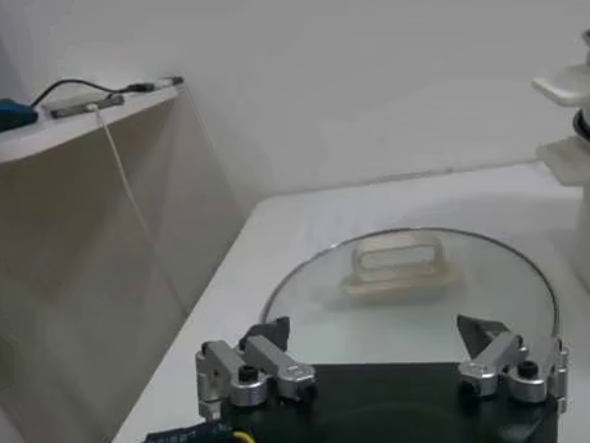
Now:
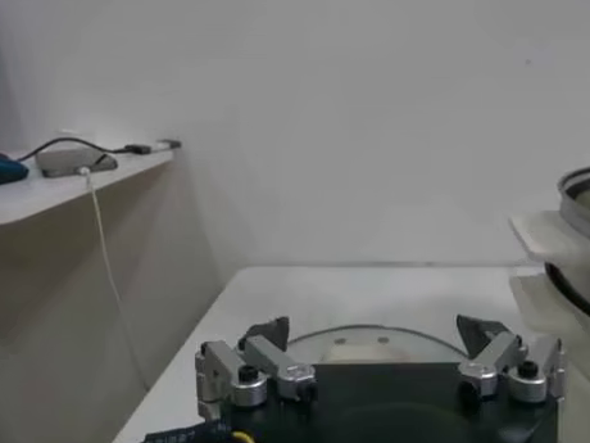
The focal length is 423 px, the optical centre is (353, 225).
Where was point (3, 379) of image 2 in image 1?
[57, 335]
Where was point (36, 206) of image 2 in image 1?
[52, 139]
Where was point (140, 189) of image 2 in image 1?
[150, 132]
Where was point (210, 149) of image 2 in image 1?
[214, 80]
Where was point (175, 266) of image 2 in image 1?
[197, 206]
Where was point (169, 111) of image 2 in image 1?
[166, 45]
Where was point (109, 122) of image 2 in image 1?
[108, 66]
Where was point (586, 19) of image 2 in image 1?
out of view
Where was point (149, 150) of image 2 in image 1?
[153, 88]
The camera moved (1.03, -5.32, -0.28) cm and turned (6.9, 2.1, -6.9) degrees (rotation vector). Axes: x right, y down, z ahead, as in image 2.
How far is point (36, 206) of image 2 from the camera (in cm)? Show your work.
Same point in image 1: (52, 139)
Lens distortion: small
Corrected for the turn = (52, 139) rotated by (-6.9, -2.1, 6.9) degrees = (45, 153)
Disparity in y = 153 - 206 = -53 px
Pixels from centre = 153 - 225 = -72 px
Depth = (focal length * move down - pixels from centre * move ahead) / disparity = (423 * (-5.32) - (-72) * (-0.28)) / (-53) = (-2250.36 - 20.16) / (-53) = -2270.52 / (-53) = 42.8 cm
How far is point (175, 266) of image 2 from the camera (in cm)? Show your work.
Same point in image 1: (197, 206)
Lens distortion: small
Corrected for the turn = (197, 206) rotated by (-6.9, -2.1, 6.9) degrees = (180, 237)
Disparity in y = 237 - 266 = -29 px
Pixels from centre = 237 - 225 = 12 px
Depth = (focal length * move down - pixels from centre * move ahead) / disparity = (423 * (-5.32) - 12 * (-0.28)) / (-29) = (-2250.36 - (-3.36)) / (-29) = -2247 / (-29) = 77.5 cm
